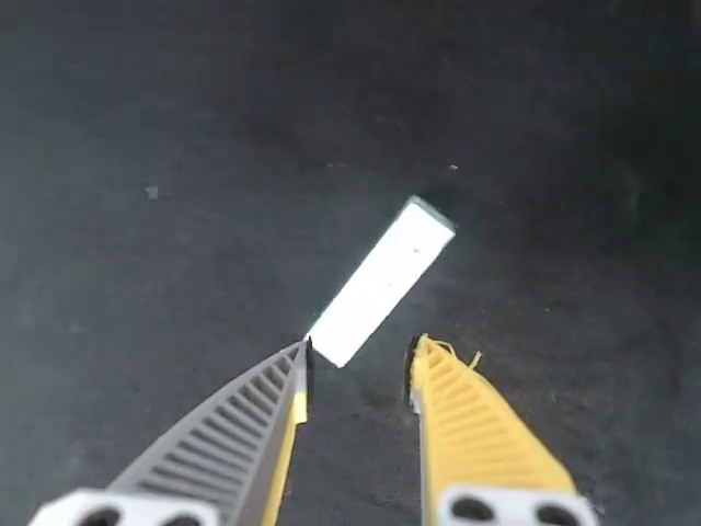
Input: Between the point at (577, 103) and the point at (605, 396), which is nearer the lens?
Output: The point at (577, 103)
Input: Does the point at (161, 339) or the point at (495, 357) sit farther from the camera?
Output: The point at (161, 339)
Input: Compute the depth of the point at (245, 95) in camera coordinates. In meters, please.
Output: About 0.172 meters
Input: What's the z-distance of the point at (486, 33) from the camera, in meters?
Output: About 0.153 meters
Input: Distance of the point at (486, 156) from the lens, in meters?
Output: About 0.161 meters
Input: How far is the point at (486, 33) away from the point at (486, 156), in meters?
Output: About 0.037 meters
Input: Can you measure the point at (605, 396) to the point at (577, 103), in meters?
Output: About 0.103 meters
